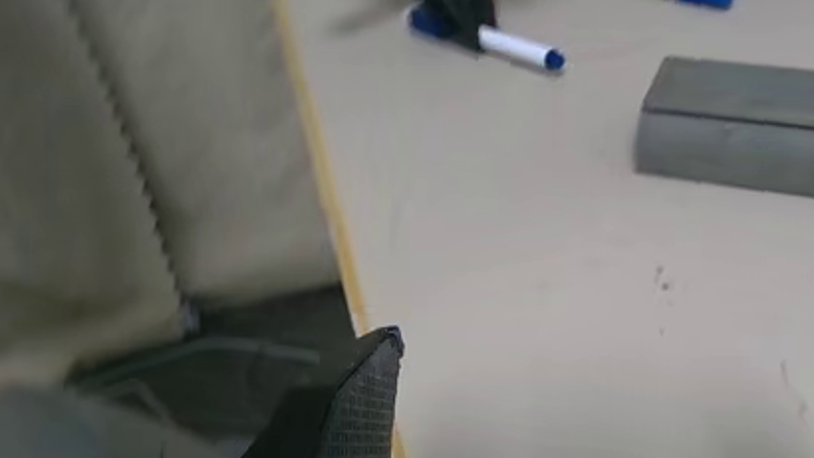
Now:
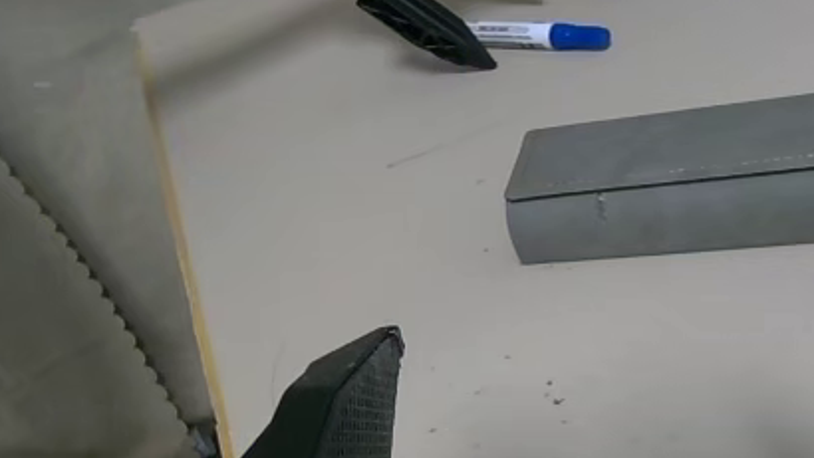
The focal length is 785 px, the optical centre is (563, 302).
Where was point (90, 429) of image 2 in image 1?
[85, 280]
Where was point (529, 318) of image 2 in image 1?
[644, 219]
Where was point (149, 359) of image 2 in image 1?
[159, 224]
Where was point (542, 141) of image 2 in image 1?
[680, 68]
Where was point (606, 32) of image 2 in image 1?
out of view
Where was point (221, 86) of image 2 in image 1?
out of view
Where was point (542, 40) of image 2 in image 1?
out of view
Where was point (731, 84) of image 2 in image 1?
out of view
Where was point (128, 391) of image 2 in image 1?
[130, 252]
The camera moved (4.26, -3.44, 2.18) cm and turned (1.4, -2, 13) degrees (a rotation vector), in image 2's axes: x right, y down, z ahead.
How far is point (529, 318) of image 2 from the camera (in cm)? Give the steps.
In image 1: (644, 219)
Lens distortion: small
Without the rotation = (644, 219) rotated by (-1.4, 2, -13) degrees = (653, 219)
Disparity in x = 653 - 529 = 124 px
Pixels from centre = 653 - 563 = 90 px
Depth = (focal length × move right - pixels from centre × move ahead) / disparity = (785 × 4.26 - 90 × 2.18) / 124 = (3344.1 - 196.2) / 124 = 3147.9 / 124 = 25.4 cm
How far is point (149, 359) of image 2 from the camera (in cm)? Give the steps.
In image 1: (159, 224)
Lens distortion: small
Without the rotation = (159, 224) rotated by (-1.4, 2, -13) degrees = (188, 332)
Disparity in x = 188 - 149 = 39 px
Pixels from centre = 188 - 563 = -375 px
Depth = (focal length × move right - pixels from centre × move ahead) / disparity = (785 × 4.26 - (-375) × 2.18) / 39 = (3344.1 - (-817.5)) / 39 = 4161.6 / 39 = 106.7 cm
